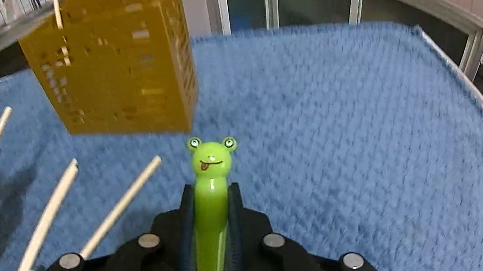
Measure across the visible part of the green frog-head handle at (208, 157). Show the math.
Physical span ≈ 1.8 cm
Edge pixels: (191, 157), (231, 157)
Span in pixels = 231 - 191 = 40 px
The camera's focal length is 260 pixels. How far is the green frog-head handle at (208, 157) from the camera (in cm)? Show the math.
Distance = focal length · physical span / span in pixels = 260 · 1.8 / 40 = 11.7 cm
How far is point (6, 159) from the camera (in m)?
0.263
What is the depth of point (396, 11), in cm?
69.6
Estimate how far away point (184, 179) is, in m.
0.215
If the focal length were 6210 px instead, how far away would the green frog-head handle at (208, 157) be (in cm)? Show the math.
Distance = focal length · physical span / span in pixels = 6210 · 1.8 / 40 = 279.4 cm
